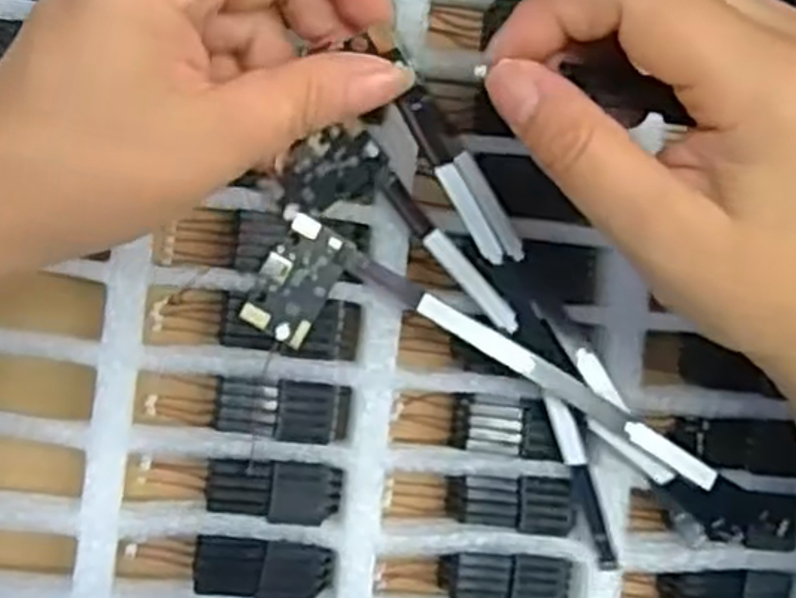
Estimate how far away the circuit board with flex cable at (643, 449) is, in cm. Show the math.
Edge pixels: (286, 221), (714, 488)
Physical size ~ 15.2 cm
Apparent size = sqrt((714 - 286)**2 + (488 - 221)**2) = 504 px
Focal length ~ 980 px
Distance from the camera = focal length * physical size / apparent size = 980 * 15.2 / 504 = 29.6 cm
